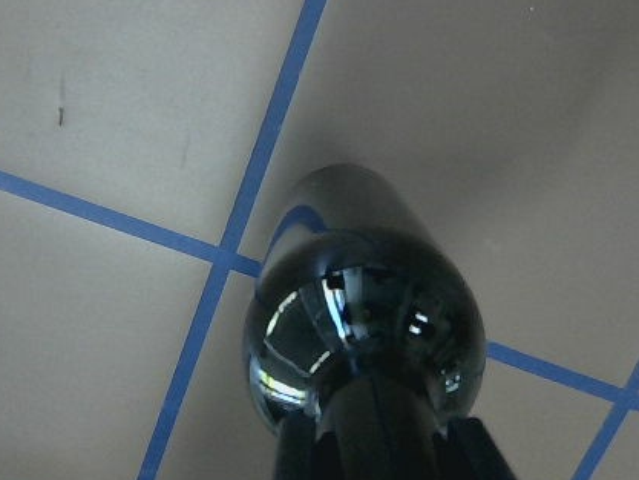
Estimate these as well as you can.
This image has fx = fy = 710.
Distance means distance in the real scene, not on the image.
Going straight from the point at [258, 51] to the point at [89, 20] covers 84 millimetres.
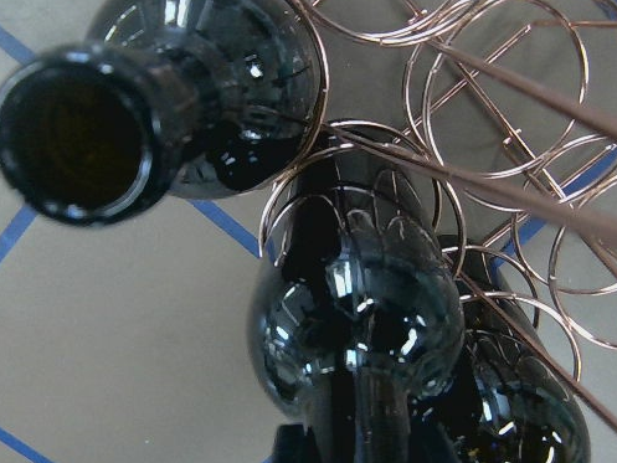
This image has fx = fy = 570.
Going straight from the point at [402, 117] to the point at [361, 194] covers 114 millimetres.
